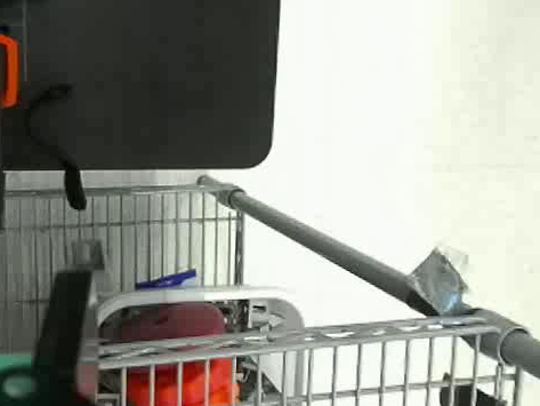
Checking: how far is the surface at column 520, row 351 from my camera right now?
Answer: 63.4 centimeters.
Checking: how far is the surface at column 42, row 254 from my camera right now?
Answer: 115.3 centimeters.
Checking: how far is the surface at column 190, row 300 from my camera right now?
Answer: 103.7 centimeters.
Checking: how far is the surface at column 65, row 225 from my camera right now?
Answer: 115.2 centimeters.
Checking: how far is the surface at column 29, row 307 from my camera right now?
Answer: 115.8 centimeters.
